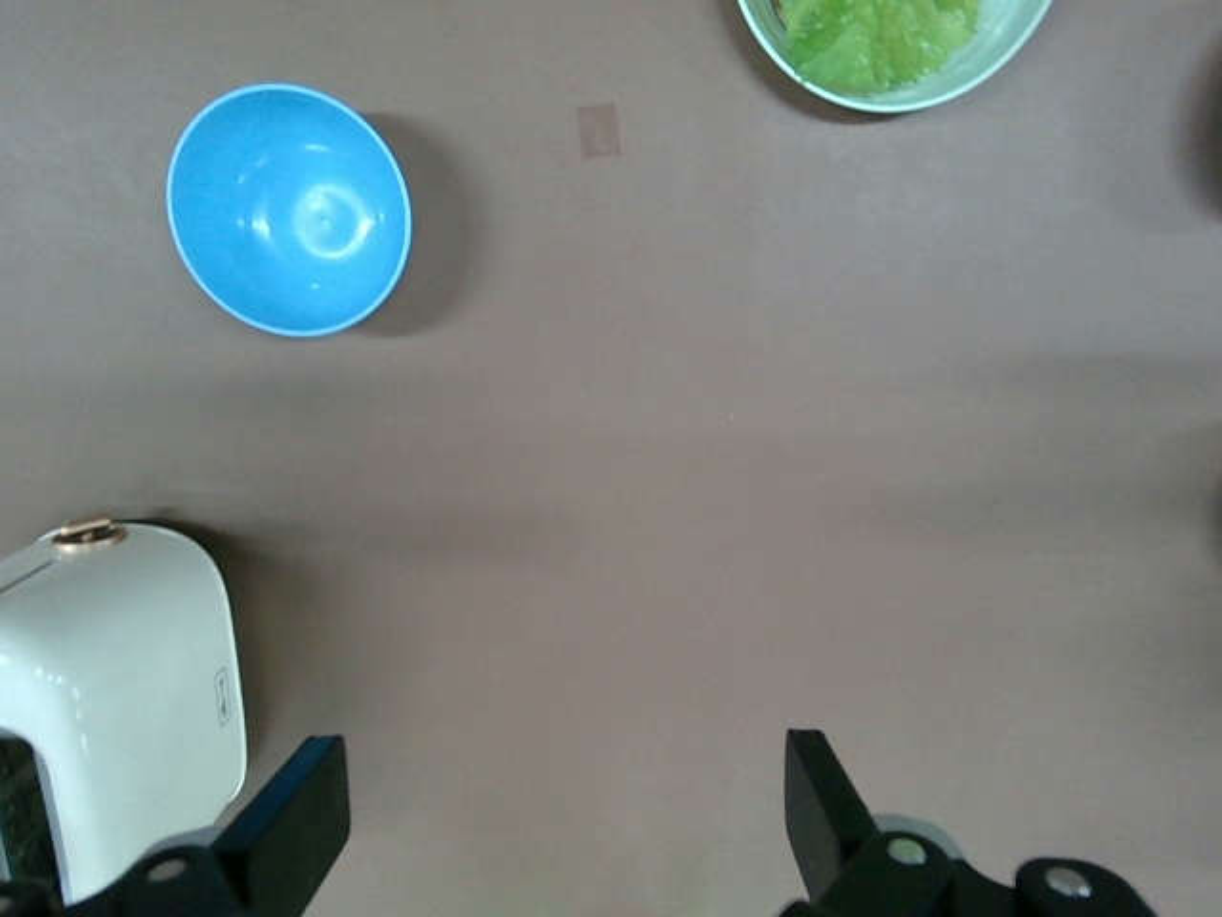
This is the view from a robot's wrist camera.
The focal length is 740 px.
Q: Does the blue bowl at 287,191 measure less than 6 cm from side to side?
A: no
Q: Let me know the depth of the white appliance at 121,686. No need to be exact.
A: around 41 cm
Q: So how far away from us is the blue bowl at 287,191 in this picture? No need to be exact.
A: around 45 cm
